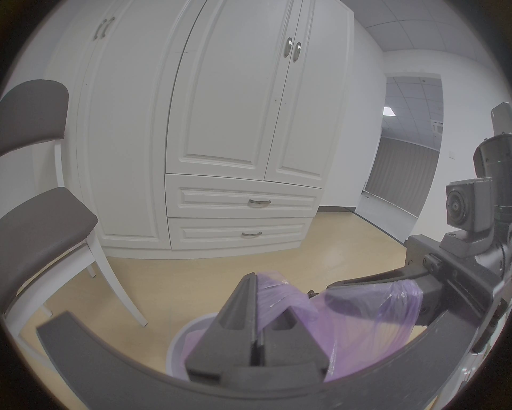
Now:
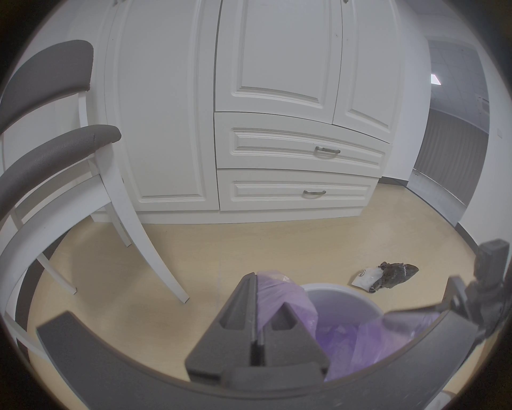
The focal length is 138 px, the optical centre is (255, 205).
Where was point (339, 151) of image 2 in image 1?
[270, 201]
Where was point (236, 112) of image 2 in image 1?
[183, 174]
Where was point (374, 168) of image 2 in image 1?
[306, 210]
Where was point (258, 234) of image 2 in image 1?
[204, 269]
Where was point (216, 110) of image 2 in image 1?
[166, 172]
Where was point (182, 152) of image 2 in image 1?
[139, 202]
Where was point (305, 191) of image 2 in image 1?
[243, 233]
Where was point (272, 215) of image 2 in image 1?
[217, 252]
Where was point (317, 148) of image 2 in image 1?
[250, 201]
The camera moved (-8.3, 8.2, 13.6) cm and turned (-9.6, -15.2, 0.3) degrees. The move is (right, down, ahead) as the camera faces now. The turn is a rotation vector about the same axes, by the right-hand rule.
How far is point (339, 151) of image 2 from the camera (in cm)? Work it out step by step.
In image 1: (270, 201)
Lens distortion: too large to triangulate
Estimated depth ≈ 45.4 cm
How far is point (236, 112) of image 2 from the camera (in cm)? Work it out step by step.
In image 1: (183, 174)
Lens distortion: too large to triangulate
Estimated depth ≈ 36.1 cm
